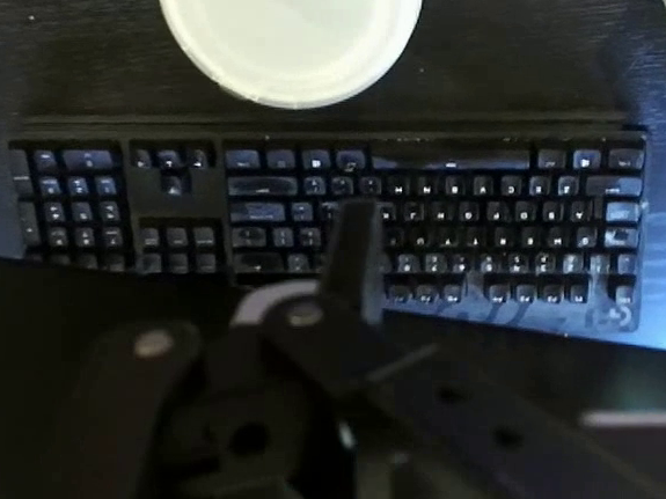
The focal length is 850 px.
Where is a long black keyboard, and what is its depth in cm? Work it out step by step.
Pixel: (169, 198)
Edges: (17, 201), (641, 230)
Size in the image = sqrt((641 - 17)^2 + (230 - 201)^2) = 625 px
Real size: about 42.3 cm
Depth = focal length * real size / size in the image = 850 * 42.3 / 625 = 57.5 cm
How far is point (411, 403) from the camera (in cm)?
9.0
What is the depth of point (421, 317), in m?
0.579
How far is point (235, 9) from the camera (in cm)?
34.0
